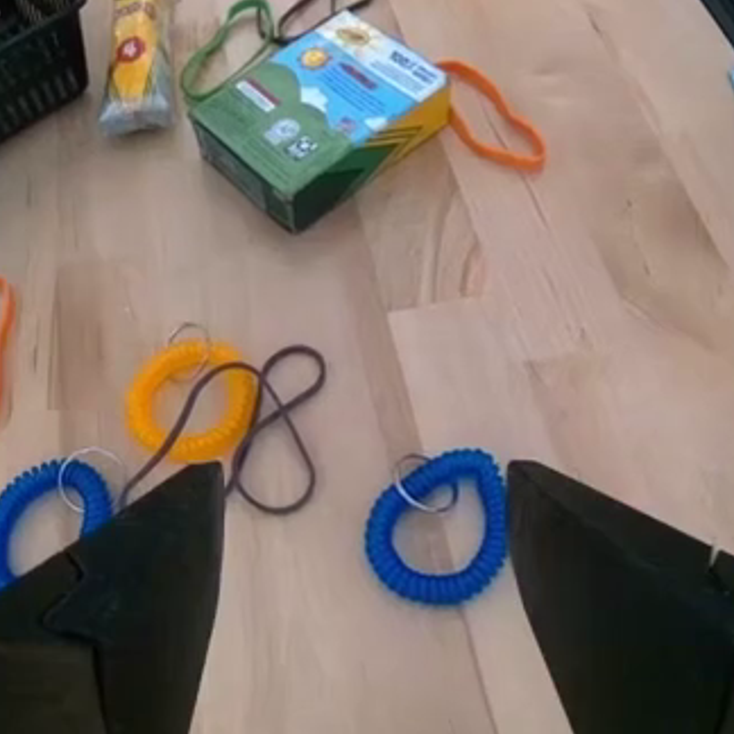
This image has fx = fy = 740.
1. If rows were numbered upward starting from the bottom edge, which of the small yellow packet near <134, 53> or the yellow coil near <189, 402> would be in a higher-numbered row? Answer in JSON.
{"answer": "the small yellow packet"}
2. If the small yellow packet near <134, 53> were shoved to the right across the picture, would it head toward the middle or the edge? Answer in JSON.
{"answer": "the middle"}
